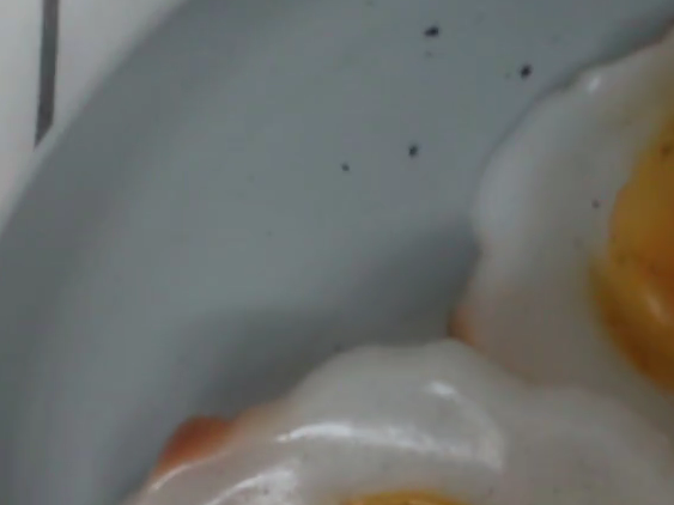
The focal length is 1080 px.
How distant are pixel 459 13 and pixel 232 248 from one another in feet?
0.138

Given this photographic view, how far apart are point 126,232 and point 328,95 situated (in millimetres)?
33

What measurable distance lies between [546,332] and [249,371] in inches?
1.60

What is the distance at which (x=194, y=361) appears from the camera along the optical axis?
0.498 ft

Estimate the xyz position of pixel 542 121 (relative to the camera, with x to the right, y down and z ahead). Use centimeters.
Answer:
(2.5, -1.6, 14.0)

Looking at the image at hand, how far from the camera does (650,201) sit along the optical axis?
136 mm

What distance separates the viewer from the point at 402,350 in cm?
13.7

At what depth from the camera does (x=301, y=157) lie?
0.485ft

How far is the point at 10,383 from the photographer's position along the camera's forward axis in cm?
14.7

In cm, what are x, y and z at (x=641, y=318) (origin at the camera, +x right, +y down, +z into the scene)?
(3.6, 0.8, 13.7)

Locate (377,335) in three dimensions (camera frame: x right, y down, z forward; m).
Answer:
(0.006, 0.011, 0.150)

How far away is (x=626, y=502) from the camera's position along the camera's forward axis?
0.125 m

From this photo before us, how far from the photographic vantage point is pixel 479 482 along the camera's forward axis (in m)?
0.128

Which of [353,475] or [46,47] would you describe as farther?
[46,47]

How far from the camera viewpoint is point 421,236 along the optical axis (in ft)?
0.479

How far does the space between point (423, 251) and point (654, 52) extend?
1.43 inches

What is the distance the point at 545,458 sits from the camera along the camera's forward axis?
126 mm
